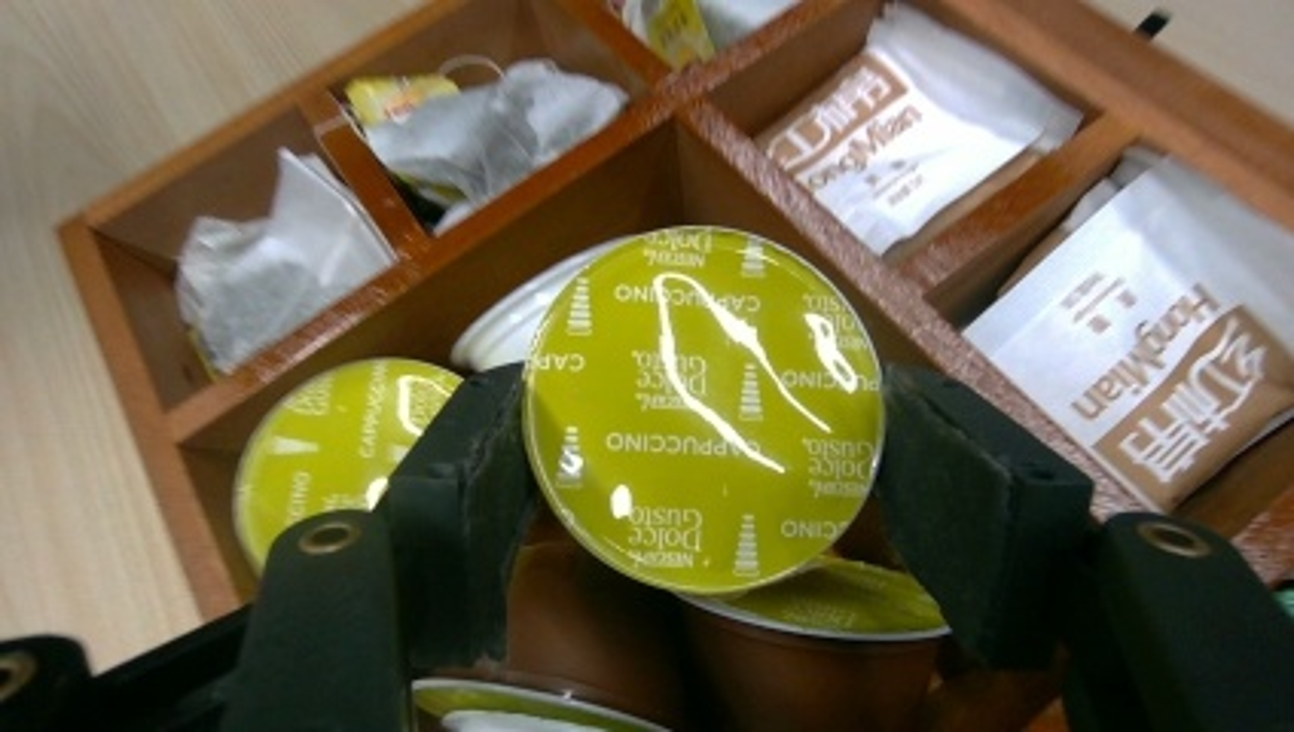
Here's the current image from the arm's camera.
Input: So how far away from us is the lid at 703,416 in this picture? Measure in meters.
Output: 0.085 m.
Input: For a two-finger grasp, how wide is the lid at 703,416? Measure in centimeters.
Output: About 4.7 cm, judging by the image.
